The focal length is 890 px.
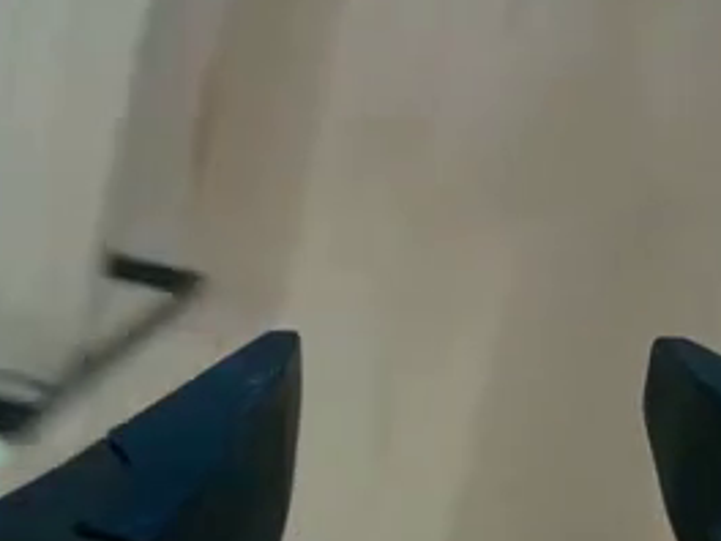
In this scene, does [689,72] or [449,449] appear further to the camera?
[449,449]

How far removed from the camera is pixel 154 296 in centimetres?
40.1

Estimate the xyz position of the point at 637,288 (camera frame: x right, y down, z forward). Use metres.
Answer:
(0.124, 0.008, 0.390)

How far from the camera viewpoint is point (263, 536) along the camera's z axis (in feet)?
0.29

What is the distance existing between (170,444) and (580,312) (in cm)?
33.8

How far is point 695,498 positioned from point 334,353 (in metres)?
0.32

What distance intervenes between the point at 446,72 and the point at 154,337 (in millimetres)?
176

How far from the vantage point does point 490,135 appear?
1.249 ft

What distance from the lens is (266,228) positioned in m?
0.39

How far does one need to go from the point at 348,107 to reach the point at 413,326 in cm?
10.1

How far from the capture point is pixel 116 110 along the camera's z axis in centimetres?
23.8

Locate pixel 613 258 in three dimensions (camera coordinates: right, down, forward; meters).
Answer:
(0.112, -0.006, 0.388)

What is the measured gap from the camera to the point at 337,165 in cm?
38.6

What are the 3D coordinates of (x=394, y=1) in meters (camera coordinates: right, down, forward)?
(0.015, -0.115, 0.372)

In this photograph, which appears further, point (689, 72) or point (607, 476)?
point (607, 476)

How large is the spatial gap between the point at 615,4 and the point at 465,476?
8.70 inches

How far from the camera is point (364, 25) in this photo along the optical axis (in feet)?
1.23

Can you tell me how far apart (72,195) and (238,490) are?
0.18m

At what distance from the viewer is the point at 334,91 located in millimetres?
380

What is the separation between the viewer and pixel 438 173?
385 millimetres

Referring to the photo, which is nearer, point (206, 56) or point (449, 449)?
point (206, 56)
